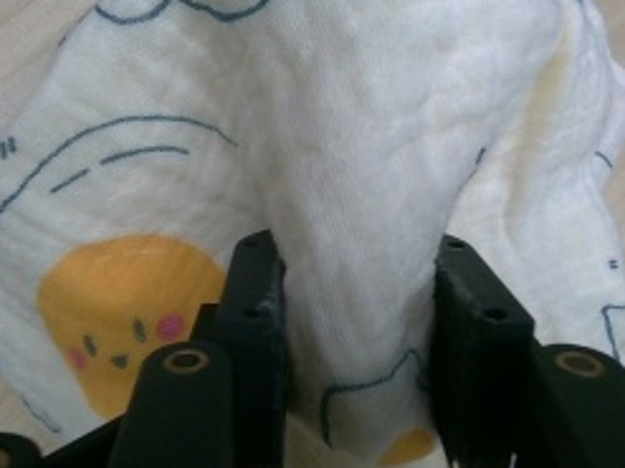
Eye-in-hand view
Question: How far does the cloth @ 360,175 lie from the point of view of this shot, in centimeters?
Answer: 8.4 cm

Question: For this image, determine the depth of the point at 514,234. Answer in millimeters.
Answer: 108 mm

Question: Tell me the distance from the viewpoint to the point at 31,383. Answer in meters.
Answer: 0.096 m

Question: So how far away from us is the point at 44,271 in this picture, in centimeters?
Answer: 9.6 cm

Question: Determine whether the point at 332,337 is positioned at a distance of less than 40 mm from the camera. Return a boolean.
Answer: false

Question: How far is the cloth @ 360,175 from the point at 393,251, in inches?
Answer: 0.5 in

